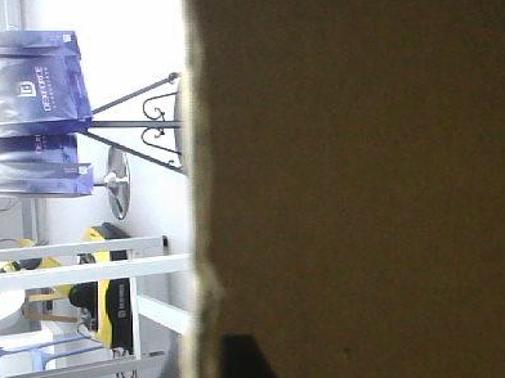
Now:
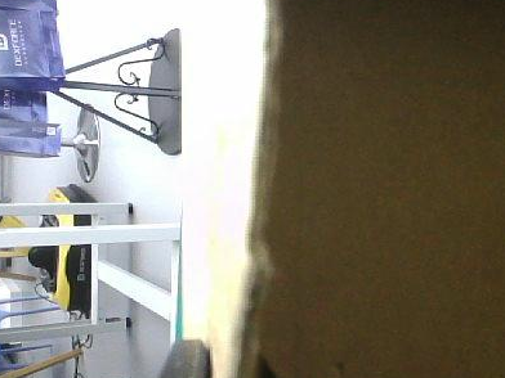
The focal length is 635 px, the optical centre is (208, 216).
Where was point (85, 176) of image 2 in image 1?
[118, 214]
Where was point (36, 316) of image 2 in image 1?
[80, 357]
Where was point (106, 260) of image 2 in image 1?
[145, 293]
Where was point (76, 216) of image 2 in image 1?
[112, 253]
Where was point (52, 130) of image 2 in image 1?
[83, 169]
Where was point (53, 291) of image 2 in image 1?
[95, 329]
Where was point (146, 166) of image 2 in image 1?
[177, 197]
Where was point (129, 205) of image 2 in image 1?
[163, 237]
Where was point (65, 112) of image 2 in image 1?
[94, 152]
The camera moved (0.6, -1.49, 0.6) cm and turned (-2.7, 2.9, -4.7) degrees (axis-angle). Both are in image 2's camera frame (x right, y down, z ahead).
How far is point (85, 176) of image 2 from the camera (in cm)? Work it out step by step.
Match in image 1: (118, 214)
Lens distortion: small
Corrected for the turn = (118, 214) rotated by (2.7, -2.9, 4.7) degrees = (87, 175)
Disparity in x = 87 - 85 = 2 px, too small to triangulate
Depth by eye: about 370.2 cm
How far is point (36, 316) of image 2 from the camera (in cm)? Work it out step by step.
Match in image 1: (80, 357)
Lens distortion: small
Corrected for the turn = (80, 357) rotated by (2.7, -2.9, 4.7) degrees = (38, 315)
Disparity in x = 38 - 36 = 2 px, too small to triangulate
Depth by eye: about 442.7 cm
